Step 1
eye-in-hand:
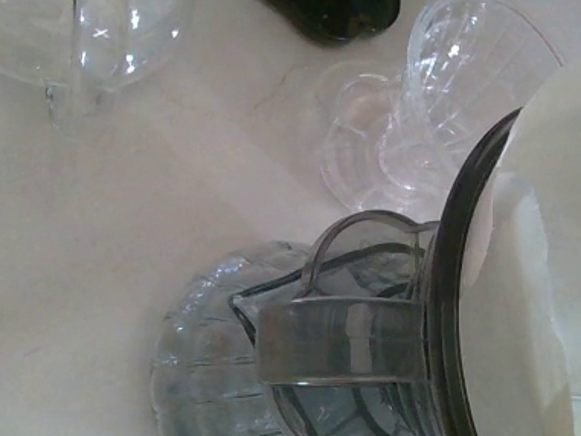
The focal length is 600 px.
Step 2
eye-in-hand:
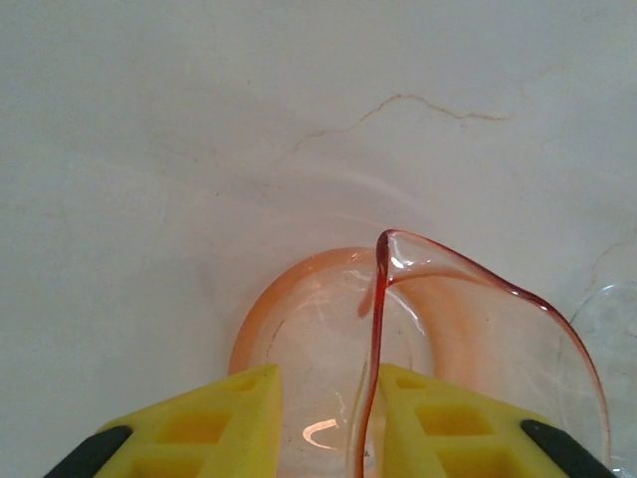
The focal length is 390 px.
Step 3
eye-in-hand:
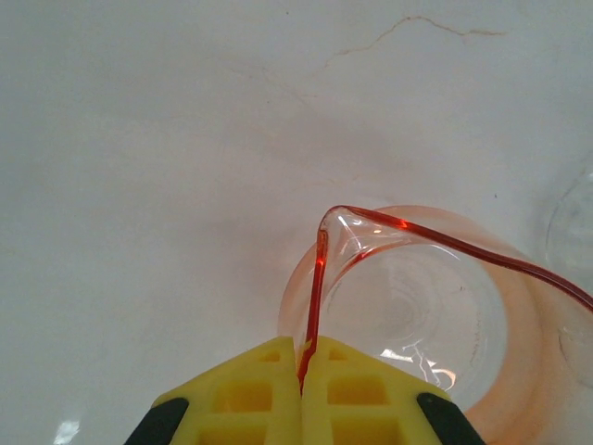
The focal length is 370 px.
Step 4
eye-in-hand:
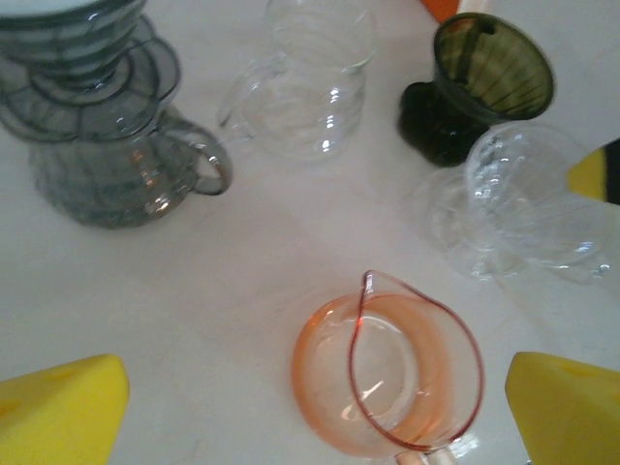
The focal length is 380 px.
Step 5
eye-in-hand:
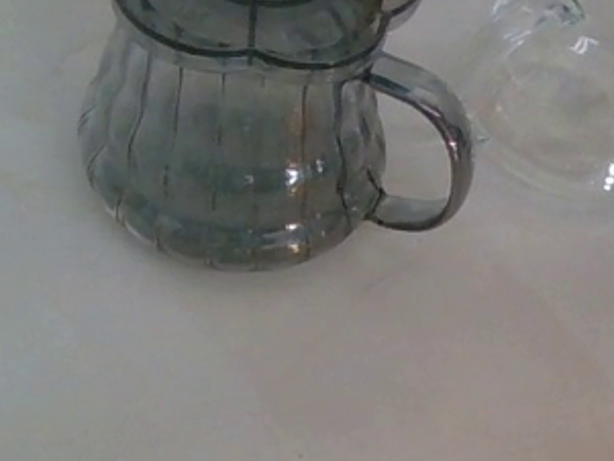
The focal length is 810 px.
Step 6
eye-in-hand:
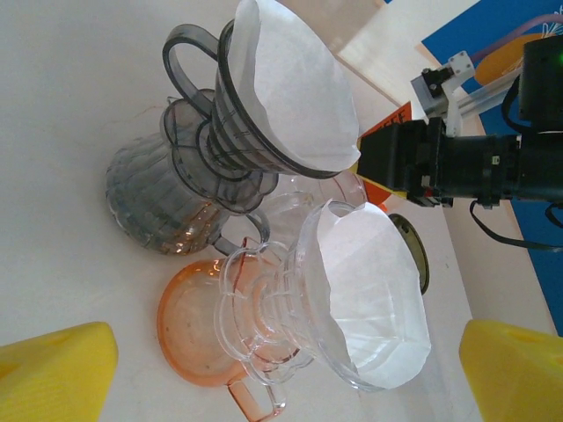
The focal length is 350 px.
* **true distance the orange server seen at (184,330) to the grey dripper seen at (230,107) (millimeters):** 197
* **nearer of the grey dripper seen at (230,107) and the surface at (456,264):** grey dripper seen at (230,107)
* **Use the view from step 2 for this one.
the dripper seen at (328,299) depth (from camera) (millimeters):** 168
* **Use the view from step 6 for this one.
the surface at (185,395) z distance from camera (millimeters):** 269
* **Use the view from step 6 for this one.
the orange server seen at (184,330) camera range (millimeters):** 285
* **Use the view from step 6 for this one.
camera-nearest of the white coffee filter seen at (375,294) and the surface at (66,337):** surface at (66,337)
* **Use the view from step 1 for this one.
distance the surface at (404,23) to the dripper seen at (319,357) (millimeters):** 288
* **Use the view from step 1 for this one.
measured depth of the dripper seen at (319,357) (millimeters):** 101
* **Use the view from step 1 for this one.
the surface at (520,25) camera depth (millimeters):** 271
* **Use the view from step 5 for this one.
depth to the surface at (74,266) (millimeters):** 288
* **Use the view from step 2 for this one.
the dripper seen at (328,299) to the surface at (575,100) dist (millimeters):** 201
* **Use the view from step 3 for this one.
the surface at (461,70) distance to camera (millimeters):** 224
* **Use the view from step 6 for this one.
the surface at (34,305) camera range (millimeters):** 223
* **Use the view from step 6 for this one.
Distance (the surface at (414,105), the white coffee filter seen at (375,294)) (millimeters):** 386
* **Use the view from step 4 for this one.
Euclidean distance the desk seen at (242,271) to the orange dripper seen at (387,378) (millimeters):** 129
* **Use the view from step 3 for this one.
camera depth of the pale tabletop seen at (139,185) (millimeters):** 175
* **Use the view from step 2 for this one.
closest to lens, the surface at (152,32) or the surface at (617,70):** surface at (152,32)
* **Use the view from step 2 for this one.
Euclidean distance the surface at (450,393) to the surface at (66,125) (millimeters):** 153
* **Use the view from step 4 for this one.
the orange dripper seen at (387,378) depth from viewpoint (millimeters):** 270
